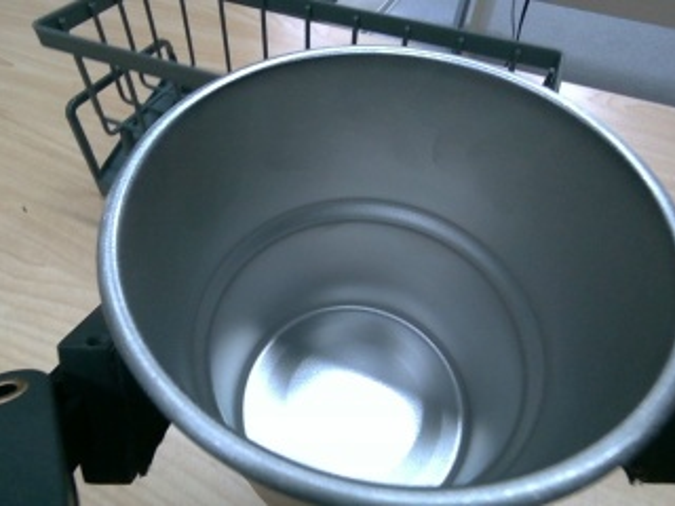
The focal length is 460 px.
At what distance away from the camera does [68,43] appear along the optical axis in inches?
7.91

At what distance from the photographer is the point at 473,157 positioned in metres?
0.08

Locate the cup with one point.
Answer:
(389, 275)

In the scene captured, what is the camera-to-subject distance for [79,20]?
0.731 feet

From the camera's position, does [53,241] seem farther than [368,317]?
Yes

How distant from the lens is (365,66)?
0.08m

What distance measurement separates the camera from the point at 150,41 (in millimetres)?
412

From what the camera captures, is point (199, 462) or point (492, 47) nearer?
point (199, 462)

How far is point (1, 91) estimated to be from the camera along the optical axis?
13.72 inches

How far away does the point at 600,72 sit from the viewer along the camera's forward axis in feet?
5.84

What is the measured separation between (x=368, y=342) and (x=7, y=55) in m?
0.44

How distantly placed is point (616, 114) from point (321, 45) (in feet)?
0.84

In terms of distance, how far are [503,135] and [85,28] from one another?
1.550 feet

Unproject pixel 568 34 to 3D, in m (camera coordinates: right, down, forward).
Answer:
(0.994, -0.941, 1.984)

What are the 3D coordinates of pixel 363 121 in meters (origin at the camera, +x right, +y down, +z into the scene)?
(0.005, -0.024, 0.084)

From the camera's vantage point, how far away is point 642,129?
1.172 ft

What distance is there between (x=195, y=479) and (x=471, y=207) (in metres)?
0.16

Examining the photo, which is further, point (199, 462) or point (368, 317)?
point (199, 462)
